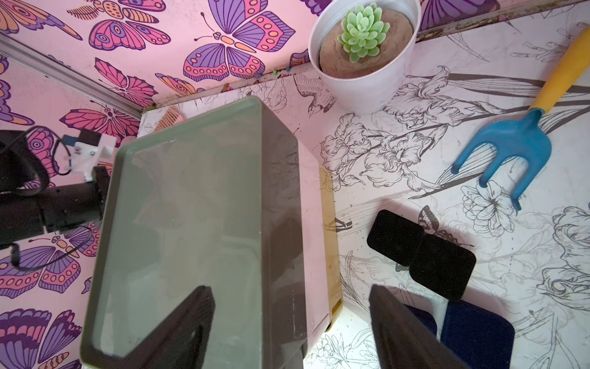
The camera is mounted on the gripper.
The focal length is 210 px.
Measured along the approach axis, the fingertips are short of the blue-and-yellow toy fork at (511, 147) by eighteen centimetres.
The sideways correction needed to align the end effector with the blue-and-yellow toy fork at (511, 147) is twenty-seven centimetres to the right.
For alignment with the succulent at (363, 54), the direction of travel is right.
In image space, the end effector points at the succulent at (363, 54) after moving up.
